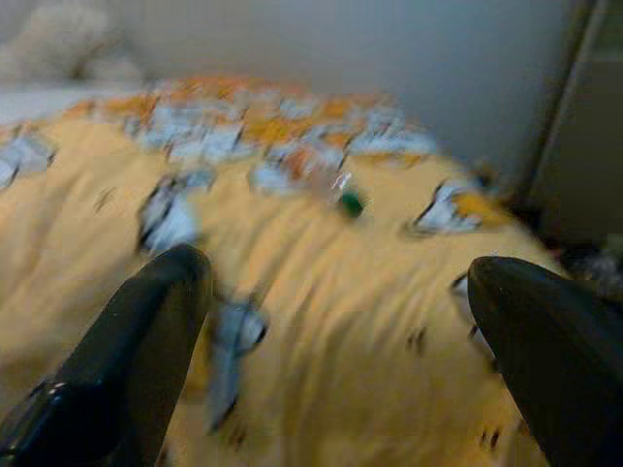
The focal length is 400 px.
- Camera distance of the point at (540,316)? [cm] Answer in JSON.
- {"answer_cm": 7}
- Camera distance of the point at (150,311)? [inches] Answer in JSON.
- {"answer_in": 3}
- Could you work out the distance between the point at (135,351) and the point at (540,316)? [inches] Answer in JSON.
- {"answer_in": 3}
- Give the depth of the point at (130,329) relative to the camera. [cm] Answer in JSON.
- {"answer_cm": 6}
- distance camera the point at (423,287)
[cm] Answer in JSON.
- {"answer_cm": 39}
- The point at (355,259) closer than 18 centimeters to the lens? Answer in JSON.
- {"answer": false}
